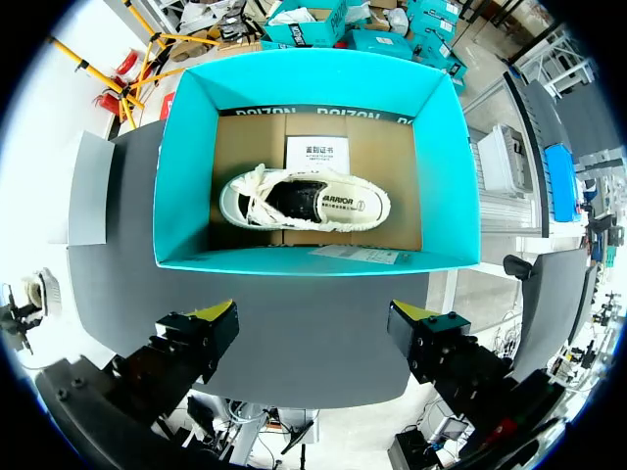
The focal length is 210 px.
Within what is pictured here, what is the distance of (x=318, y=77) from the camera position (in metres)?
0.250

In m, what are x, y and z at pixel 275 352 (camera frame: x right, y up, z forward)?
(-0.077, -0.234, 0.352)

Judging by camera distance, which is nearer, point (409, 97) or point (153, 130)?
point (409, 97)

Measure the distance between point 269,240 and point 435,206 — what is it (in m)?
0.287

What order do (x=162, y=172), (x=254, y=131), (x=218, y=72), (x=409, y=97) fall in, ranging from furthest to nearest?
(x=254, y=131) > (x=409, y=97) > (x=218, y=72) > (x=162, y=172)

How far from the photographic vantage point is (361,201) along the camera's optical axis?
315 millimetres

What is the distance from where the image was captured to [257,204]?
26.8 cm

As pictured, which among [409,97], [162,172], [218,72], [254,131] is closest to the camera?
[162,172]

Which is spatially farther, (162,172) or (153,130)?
(153,130)

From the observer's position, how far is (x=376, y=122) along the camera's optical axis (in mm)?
344

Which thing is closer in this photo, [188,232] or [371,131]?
[188,232]

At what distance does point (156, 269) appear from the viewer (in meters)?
0.347

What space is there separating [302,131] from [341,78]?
12.6 centimetres

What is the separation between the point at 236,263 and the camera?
21.7cm

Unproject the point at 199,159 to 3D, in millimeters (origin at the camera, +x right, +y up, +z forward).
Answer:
(-192, 122, 288)

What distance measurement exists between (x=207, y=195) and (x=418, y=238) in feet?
1.282

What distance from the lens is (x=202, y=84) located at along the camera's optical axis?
235 mm

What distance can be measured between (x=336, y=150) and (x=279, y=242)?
19.1 cm

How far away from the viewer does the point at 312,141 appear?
0.346m

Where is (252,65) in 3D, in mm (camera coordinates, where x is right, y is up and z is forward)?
(-91, 243, 215)

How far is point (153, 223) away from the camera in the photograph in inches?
7.48

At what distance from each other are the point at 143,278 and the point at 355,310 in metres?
0.472

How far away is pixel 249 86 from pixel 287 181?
0.596 ft
